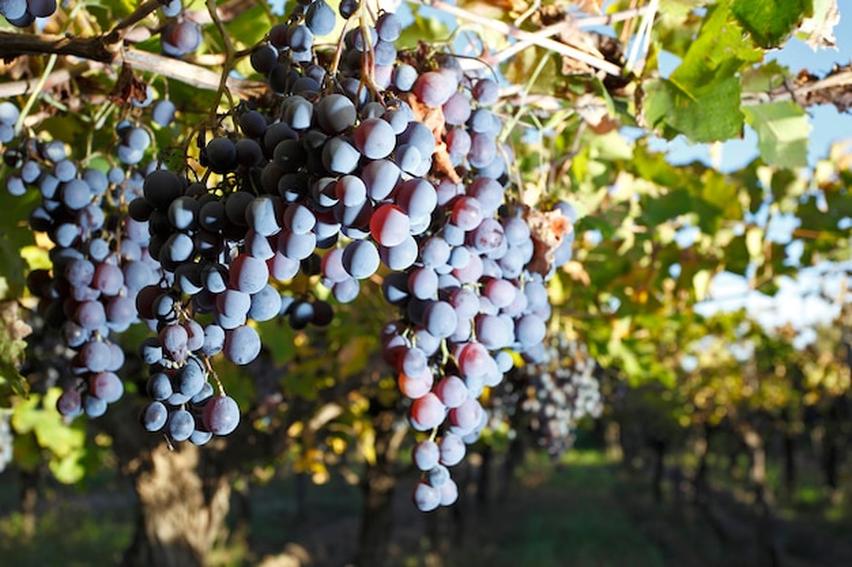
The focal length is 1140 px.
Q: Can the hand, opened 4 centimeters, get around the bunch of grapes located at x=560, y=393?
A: No
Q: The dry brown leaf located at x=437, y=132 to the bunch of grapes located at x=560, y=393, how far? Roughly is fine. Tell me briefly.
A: 80 centimeters or so.
